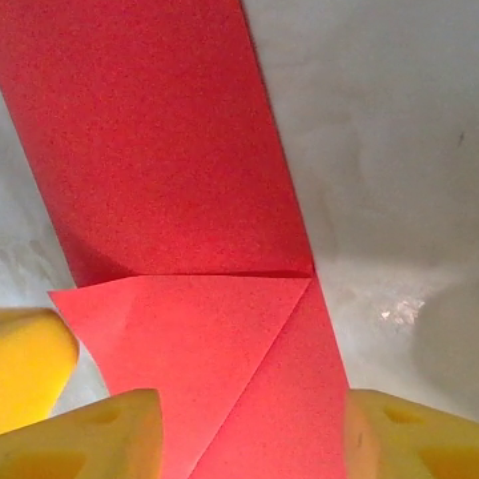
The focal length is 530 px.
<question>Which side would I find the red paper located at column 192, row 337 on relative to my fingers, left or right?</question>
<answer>left</answer>
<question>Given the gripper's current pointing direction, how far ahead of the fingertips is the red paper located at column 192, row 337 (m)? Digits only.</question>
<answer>0.045</answer>
